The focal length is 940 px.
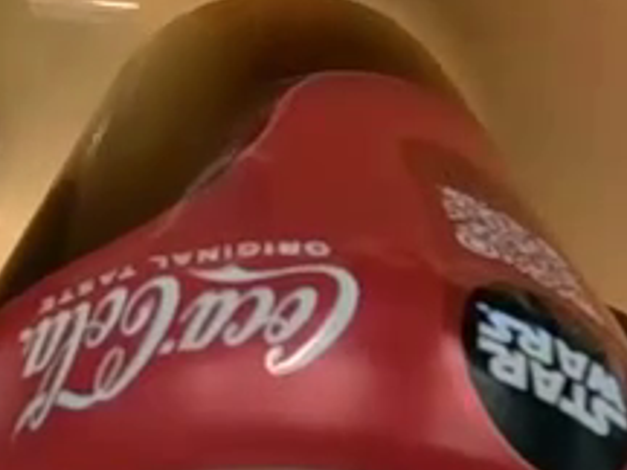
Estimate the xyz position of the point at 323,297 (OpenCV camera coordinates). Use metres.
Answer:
(0.000, 0.004, 0.063)

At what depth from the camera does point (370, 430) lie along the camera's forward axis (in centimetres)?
5.8

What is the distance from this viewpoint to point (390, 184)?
0.255 ft

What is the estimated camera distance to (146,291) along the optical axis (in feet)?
0.22

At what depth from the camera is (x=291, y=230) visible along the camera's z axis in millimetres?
69

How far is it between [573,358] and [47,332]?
0.04 m

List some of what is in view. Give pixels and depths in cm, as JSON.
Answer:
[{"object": "red soda can", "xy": [300, 407], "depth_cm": 5.8}]

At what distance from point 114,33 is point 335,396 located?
12.9cm

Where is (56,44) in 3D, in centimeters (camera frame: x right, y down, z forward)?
(-4.8, -3.6, 17.0)

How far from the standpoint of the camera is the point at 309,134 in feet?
0.28

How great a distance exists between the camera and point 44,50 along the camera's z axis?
170 millimetres

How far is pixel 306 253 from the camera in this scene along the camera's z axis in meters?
0.07

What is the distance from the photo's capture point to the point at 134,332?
0.06 meters
